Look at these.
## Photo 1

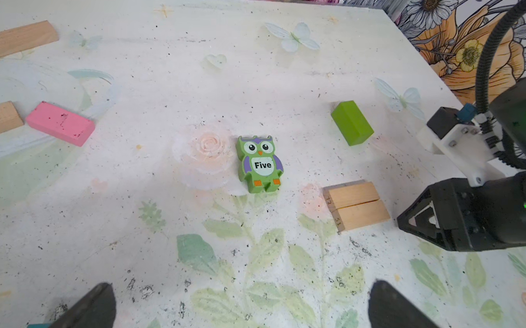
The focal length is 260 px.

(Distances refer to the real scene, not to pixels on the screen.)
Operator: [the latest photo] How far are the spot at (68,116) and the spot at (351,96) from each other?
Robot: ~43.7 centimeters.
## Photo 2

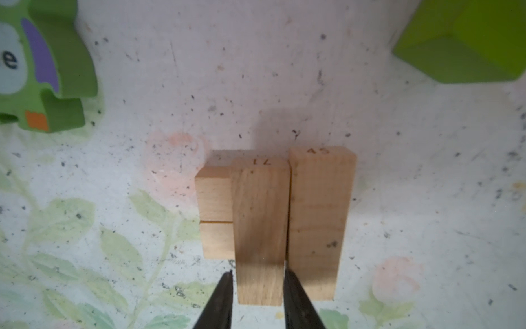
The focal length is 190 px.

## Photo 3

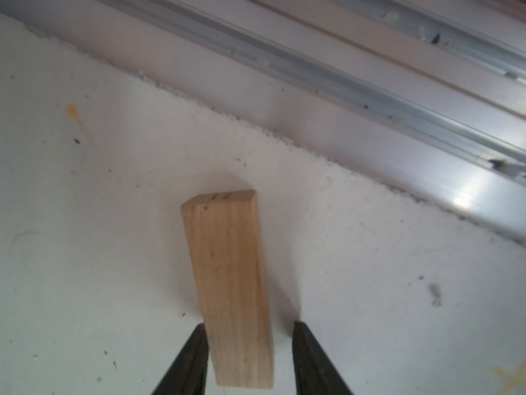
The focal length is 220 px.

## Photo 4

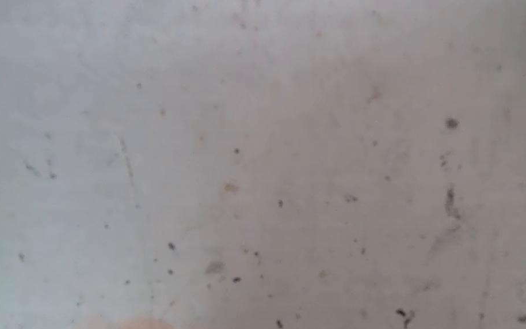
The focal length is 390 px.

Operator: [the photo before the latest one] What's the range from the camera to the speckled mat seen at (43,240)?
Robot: ~9.9 centimeters.
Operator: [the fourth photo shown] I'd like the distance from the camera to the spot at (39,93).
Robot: ~9.5 centimeters.
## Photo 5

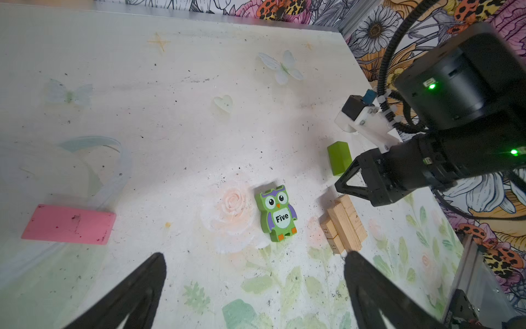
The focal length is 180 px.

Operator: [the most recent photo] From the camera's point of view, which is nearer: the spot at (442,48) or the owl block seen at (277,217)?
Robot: The spot at (442,48).
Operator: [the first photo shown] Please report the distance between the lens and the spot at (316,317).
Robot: ~28.6 centimeters.
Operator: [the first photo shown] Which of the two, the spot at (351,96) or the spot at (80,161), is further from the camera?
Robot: The spot at (351,96).
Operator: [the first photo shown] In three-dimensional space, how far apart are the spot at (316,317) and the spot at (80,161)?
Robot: ~29.9 centimeters.
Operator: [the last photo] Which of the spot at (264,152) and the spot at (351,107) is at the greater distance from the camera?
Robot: The spot at (264,152).
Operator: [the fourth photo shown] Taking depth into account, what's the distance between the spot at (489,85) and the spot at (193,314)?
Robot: ~7.9 centimeters.
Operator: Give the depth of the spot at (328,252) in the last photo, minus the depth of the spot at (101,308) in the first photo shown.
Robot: 22.7 centimeters.
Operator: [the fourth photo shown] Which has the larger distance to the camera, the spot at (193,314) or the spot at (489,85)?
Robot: The spot at (193,314).
